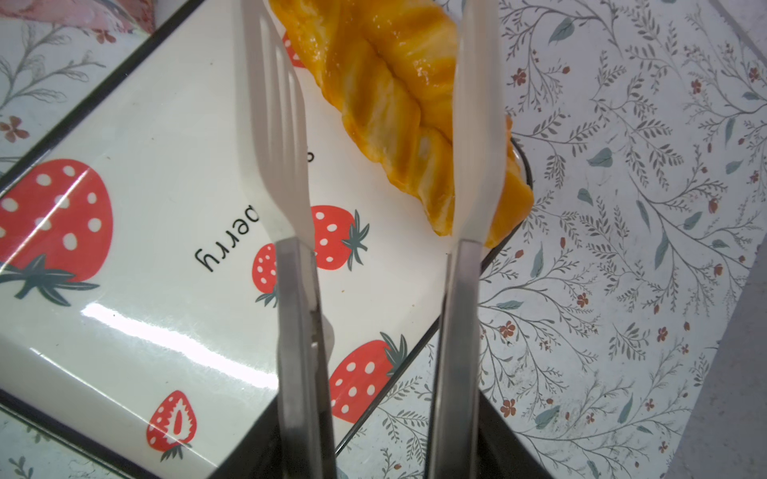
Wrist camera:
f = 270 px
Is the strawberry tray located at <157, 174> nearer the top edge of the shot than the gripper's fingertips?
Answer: yes
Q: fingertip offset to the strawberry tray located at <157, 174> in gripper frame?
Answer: left: 14.8 cm / up: 4.2 cm / forward: 11.0 cm
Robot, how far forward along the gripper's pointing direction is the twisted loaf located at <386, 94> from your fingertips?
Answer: about 13.0 cm
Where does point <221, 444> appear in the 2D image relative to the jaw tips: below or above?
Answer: below
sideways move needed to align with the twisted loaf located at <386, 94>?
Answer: right: 0.2 cm
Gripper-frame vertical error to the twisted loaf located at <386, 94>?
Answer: up: 8.6 cm
